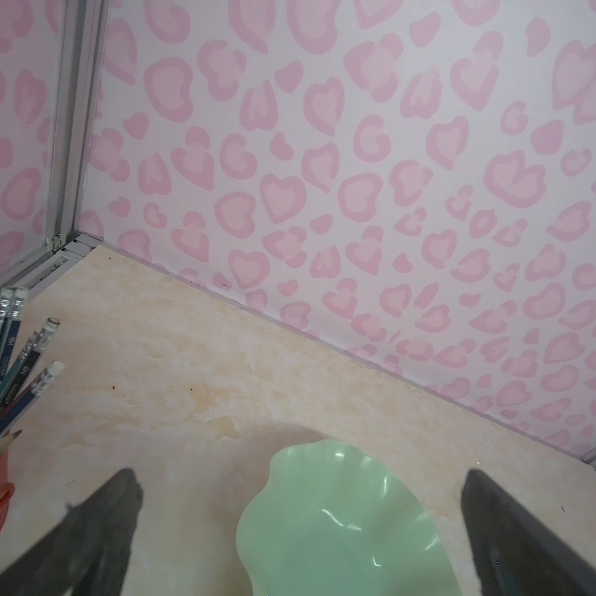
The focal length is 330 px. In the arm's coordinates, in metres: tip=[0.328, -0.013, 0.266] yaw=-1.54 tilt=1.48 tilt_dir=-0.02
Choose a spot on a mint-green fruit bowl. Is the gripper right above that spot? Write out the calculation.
Mint-green fruit bowl: pixel (337, 532)
Going straight down, the gripper lands: below the image
Gap right in the image ≈ 0.176 m
Gap up in the image ≈ 0.123 m
Image right, in the arm's axes = (cos(yaw), sin(yaw)) = (cos(-1.54), sin(-1.54)) = (0.031, -1.000)
Image up, in the arm's axes = (-sin(yaw), cos(yaw)) = (1.000, 0.031)
Move = gap right × image right + gap up × image up = 0.176 × (0.031, -1.000) + 0.123 × (1.000, 0.031) = (0.128, -0.172) m
Goal = tip + move = (0.328, -0.013) + (0.128, -0.172) = (0.456, -0.185) m
Distance to move = √(0.128² + (-0.172)²) = 0.214 m
Lined up (within 0.02 m)? 0.214 ≥ 0.02, so no
